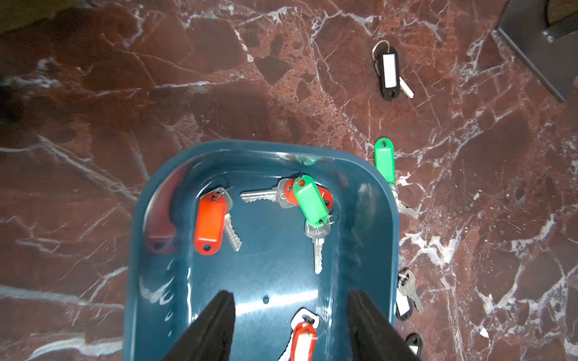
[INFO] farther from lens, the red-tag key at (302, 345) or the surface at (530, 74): surface at (530, 74)
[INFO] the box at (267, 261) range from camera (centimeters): 18.9
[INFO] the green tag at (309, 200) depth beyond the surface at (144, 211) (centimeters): 7.9
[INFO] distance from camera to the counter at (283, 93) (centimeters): 19.3
